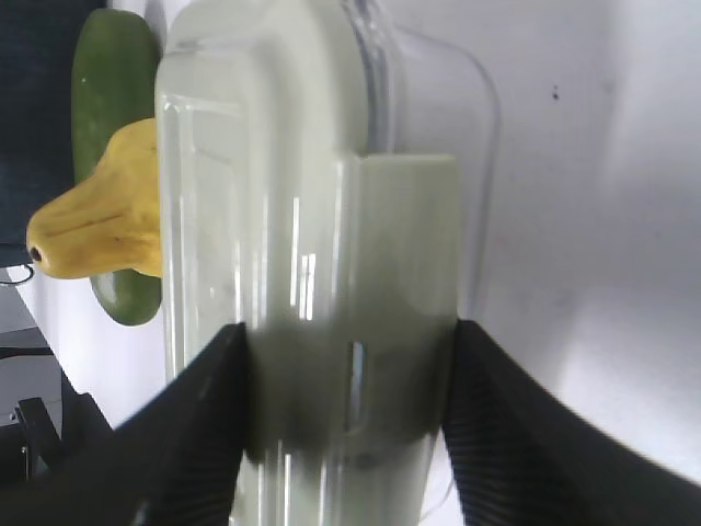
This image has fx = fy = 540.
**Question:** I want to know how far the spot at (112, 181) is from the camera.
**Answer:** 20.2 centimetres

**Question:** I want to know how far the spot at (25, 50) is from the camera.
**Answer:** 31.3 centimetres

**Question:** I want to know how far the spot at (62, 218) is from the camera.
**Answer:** 19.1 centimetres

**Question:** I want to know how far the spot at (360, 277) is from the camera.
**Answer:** 8.6 centimetres

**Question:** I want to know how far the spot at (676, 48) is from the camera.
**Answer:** 10.7 centimetres

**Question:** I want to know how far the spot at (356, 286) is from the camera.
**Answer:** 8.6 centimetres

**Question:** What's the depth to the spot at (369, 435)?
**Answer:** 9.4 centimetres

